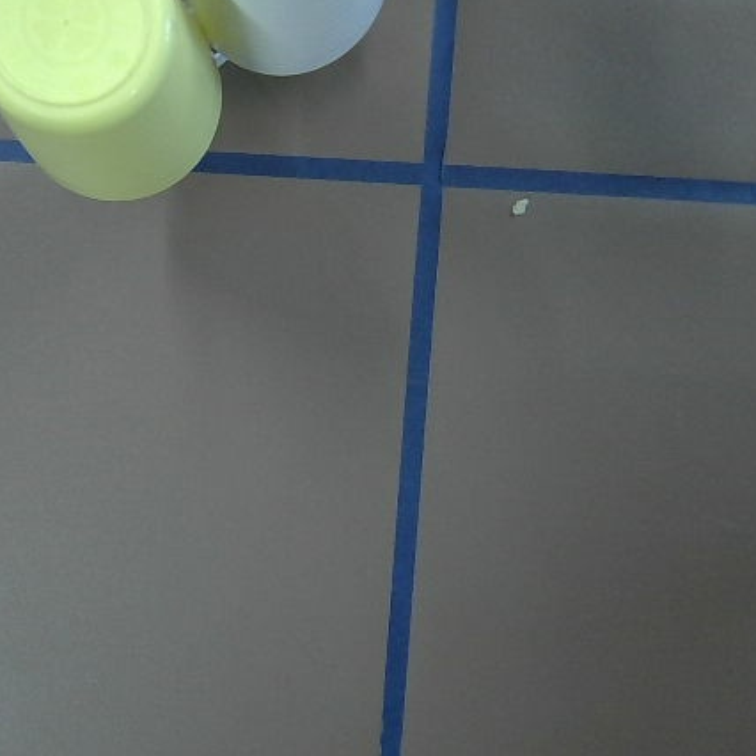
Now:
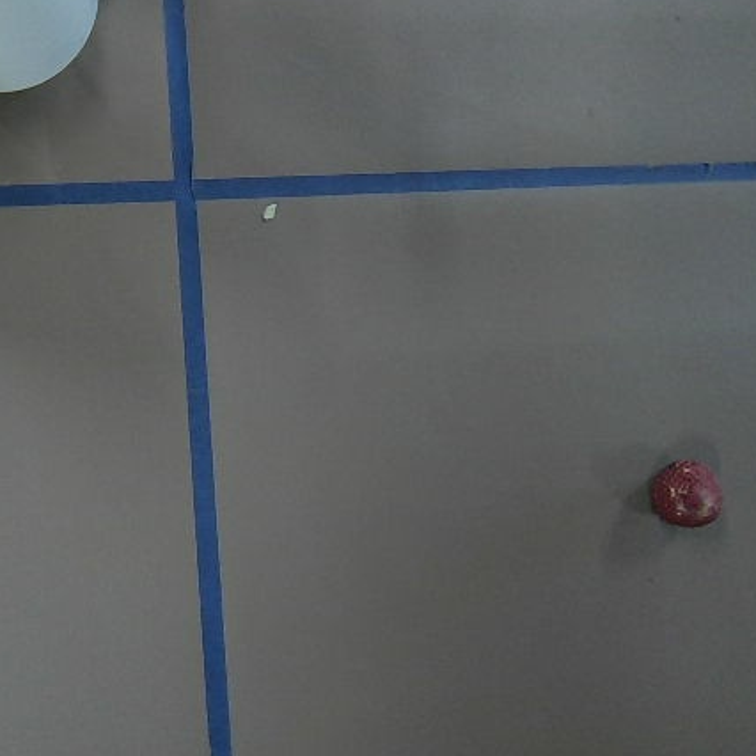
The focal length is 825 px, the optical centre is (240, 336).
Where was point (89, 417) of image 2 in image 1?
[307, 393]
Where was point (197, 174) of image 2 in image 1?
[449, 160]
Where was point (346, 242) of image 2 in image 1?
[598, 247]
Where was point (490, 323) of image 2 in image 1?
[745, 353]
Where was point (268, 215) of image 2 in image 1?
[518, 210]
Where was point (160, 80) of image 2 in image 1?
[423, 56]
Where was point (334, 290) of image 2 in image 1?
[576, 296]
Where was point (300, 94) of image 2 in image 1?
[572, 82]
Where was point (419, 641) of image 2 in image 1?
[608, 663]
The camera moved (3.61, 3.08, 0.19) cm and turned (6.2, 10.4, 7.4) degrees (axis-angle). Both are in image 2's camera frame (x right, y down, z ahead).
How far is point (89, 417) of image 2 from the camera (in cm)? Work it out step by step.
In image 1: (307, 393)
Lens distortion: small
With the camera's turn undone = (307, 393) rotated by (-6.2, -10.4, -7.4) degrees = (170, 484)
Disparity in x = 170 - 89 = 81 px
Pixels from centre = 170 - 240 = -70 px
Depth = (focal length * move right - pixels from centre * move ahead) / disparity = (825 * 3.61 - (-70) * 0.19) / 81 = (2978.25 - (-13.3)) / 81 = 2991.55 / 81 = 36.9 cm
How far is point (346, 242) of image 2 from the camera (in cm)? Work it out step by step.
In image 1: (598, 247)
Lens distortion: small
With the camera's turn undone = (598, 247) rotated by (-6.2, -10.4, -7.4) degrees = (422, 306)
Disparity in x = 422 - 346 = 76 px
Pixels from centre = 422 - 240 = 182 px
Depth = (focal length * move right - pixels from centre * move ahead) / disparity = (825 * 3.61 - 182 * 0.19) / 76 = (2978.25 - 34.58) / 76 = 2943.67 / 76 = 38.7 cm
